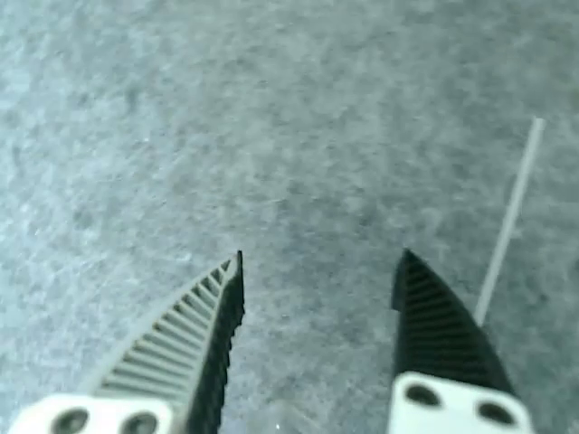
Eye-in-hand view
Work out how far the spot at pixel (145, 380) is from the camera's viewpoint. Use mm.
84 mm.

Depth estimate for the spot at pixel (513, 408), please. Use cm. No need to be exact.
7 cm.

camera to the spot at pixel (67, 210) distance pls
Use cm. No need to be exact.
16 cm.

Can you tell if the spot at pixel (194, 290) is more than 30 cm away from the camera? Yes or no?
No.

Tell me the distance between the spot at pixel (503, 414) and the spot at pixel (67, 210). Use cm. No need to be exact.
16 cm.

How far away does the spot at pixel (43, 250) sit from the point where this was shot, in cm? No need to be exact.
17 cm.

